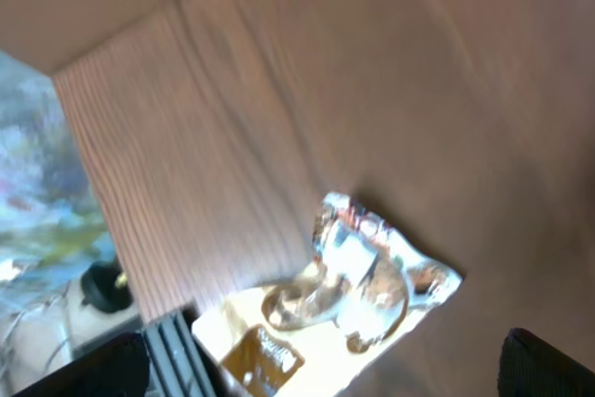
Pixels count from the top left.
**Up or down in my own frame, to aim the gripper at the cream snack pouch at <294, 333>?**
Move down.

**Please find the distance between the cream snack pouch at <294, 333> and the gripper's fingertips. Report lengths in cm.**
I estimate 30.6 cm.

